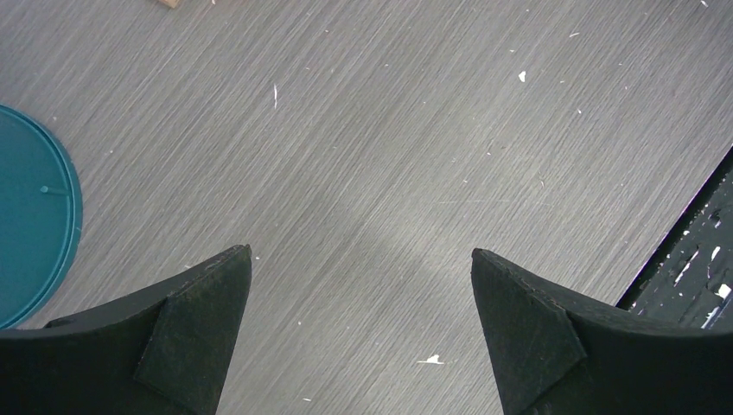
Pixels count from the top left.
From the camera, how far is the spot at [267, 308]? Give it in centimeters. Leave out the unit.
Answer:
35.1
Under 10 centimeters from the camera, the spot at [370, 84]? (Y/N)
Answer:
N.
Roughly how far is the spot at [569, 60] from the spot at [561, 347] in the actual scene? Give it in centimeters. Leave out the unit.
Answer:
35.9
